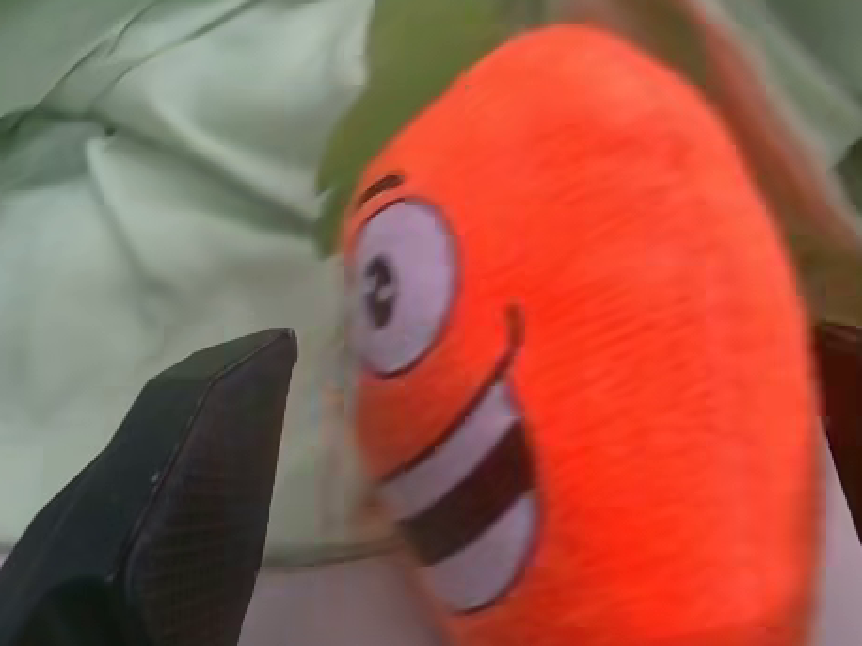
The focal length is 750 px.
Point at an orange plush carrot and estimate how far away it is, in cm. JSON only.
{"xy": [588, 407], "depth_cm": 7.5}
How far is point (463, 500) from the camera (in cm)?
8.2
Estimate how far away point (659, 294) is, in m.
0.074
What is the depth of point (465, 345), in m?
0.083
